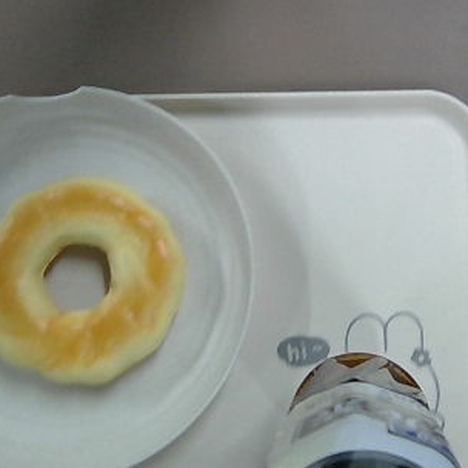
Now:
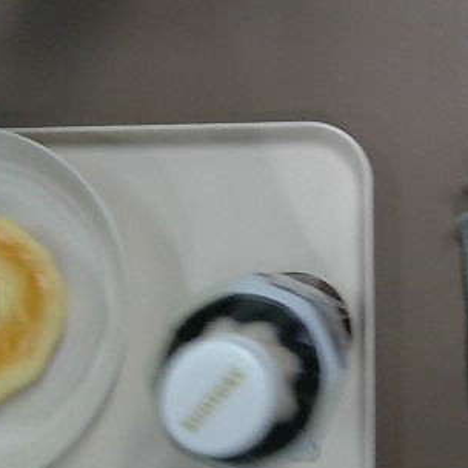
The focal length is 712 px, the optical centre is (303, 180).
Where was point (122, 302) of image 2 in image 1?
[239, 272]
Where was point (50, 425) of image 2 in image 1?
[166, 399]
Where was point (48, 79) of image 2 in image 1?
[153, 48]
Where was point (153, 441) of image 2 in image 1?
[272, 413]
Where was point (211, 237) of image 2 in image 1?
[326, 206]
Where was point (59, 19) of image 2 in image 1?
out of view
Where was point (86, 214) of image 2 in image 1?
[202, 182]
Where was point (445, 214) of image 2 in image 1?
out of view
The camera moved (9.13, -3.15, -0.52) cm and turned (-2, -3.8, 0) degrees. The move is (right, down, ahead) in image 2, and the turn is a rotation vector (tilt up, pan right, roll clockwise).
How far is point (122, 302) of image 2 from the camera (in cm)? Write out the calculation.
In image 1: (239, 272)
Lens distortion: small
With the camera's turn undone = (239, 272) rotated by (2, 3.8, 0) degrees = (287, 247)
Disparity in x = 287 − 122 = 165 px
Pixels from centre = 287 − 303 = -16 px
Depth = (focal length × move right − pixels from centre × move ahead) / disparity = (712 × 9.13 − (-16) × (-0.52)) / 165 = (6500.56 − 8.32) / 165 = 6492.24 / 165 = 39.3 cm
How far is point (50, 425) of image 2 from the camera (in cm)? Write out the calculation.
In image 1: (166, 399)
Lens distortion: small
With the camera's turn undone = (166, 399) rotated by (2, 3.8, 0) degrees = (216, 370)
Disparity in x = 216 − 50 = 166 px
Pixels from centre = 216 − 303 = -87 px
Depth = (focal length × move right − pixels from centre × move ahead) / disparity = (712 × 9.13 − (-87) × (-0.52)) / 166 = (6500.56 − 45.24) / 166 = 6455.32 / 166 = 38.9 cm
